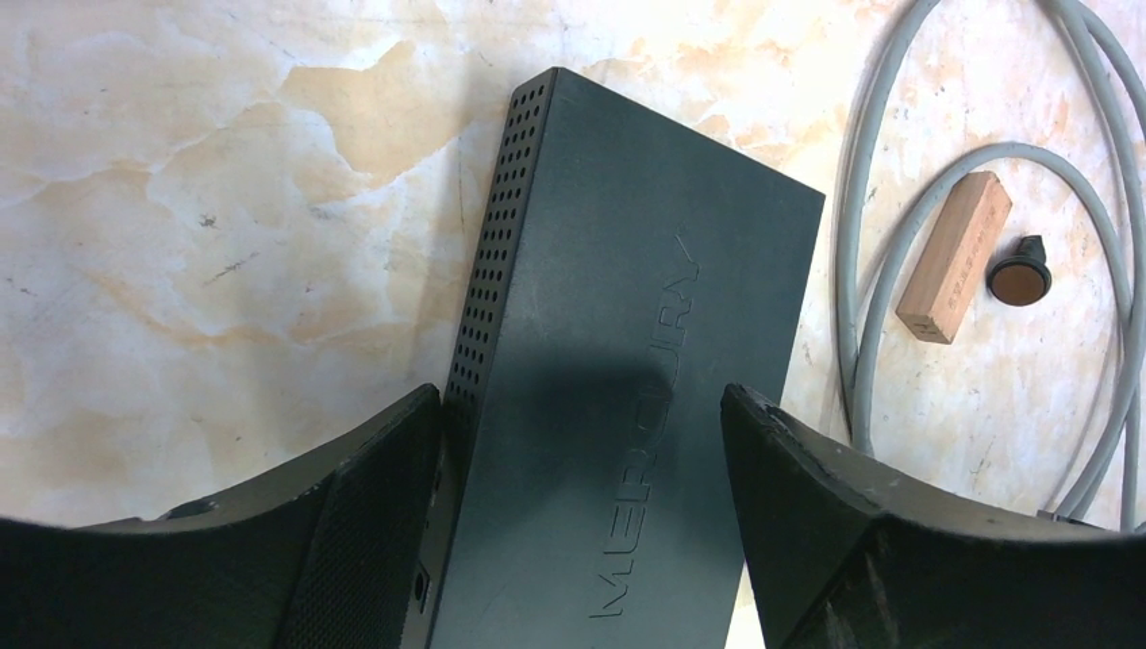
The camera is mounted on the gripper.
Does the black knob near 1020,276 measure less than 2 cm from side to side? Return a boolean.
False
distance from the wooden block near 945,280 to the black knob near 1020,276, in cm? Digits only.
6.5
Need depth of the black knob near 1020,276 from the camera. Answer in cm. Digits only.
27.6
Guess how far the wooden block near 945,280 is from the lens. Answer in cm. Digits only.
24.4
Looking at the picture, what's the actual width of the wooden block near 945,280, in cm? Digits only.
2.7
